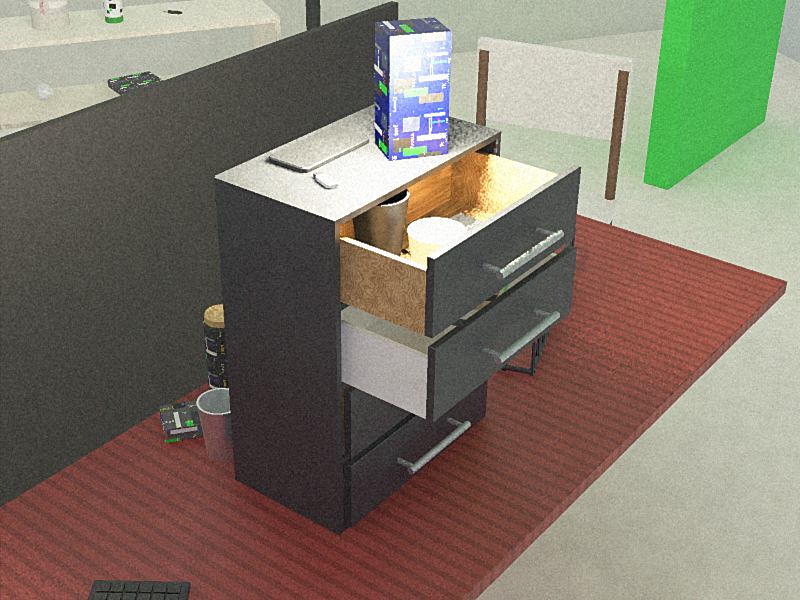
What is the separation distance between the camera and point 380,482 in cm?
173.3

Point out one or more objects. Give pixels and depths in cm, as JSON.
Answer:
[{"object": "plug", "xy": [325, 180], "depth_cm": 154.3}, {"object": "phone", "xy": [319, 149], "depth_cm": 162.9}]

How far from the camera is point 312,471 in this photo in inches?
66.41

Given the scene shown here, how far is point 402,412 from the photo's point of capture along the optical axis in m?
1.72

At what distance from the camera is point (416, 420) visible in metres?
1.76

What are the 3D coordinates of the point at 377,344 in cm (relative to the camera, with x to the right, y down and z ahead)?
(-2.9, 5.7, 152.2)

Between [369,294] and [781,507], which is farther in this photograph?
[781,507]

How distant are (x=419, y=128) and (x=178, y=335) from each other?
1.05m

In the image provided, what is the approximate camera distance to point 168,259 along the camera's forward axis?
239.3cm

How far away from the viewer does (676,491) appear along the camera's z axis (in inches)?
113.02

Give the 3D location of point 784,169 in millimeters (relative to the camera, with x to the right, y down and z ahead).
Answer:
(1476, -501, 4560)

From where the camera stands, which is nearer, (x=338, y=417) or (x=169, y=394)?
(x=338, y=417)

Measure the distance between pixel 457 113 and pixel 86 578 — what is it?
11.986ft

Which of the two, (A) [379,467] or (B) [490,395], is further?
(B) [490,395]

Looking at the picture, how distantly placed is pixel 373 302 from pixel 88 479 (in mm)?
606

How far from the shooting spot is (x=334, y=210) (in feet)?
4.87

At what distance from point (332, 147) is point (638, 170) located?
307.7cm

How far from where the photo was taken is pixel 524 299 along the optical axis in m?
1.61
